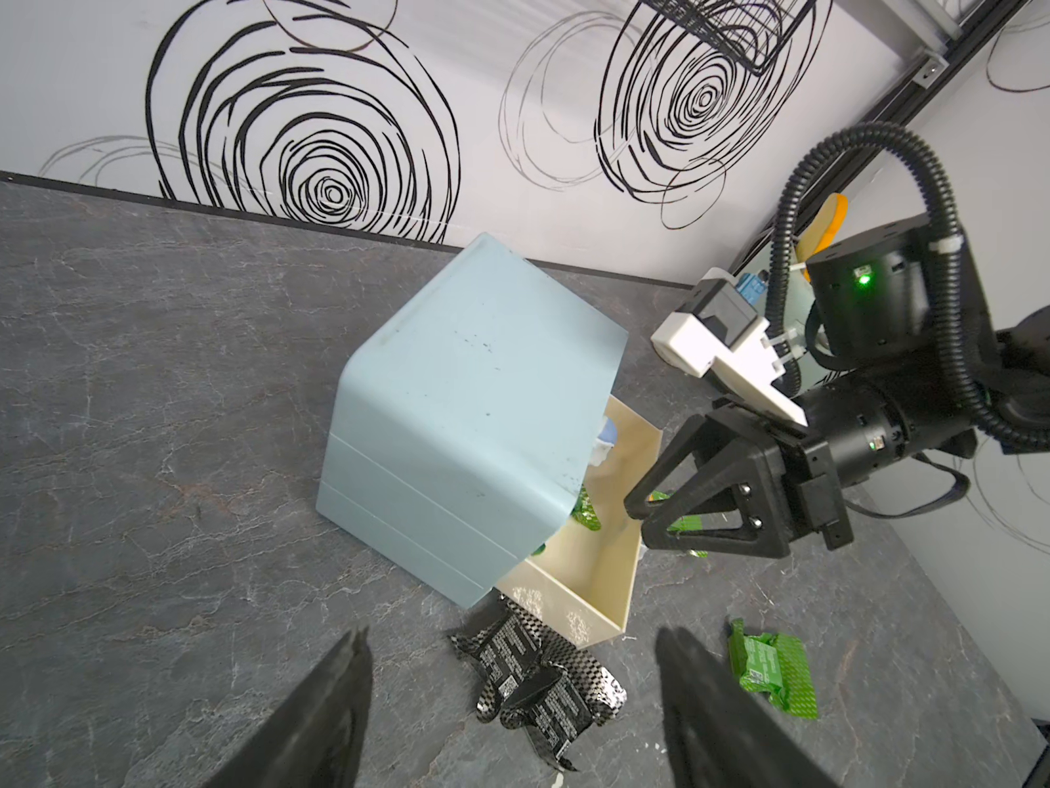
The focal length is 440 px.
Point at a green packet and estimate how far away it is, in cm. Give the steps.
Pixel: (765, 658)
Edge pixels: (767, 692), (786, 634)
Span in the image = sqrt((786 - 767)**2 + (692 - 634)**2) = 61 px
Actual span ~ 5.7 cm
Distance from the camera = focal length * actual span / span in the image = 440 * 5.7 / 61 = 41.1 cm
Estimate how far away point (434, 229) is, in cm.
60.1
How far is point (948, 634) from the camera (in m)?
0.556
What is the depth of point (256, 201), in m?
0.493
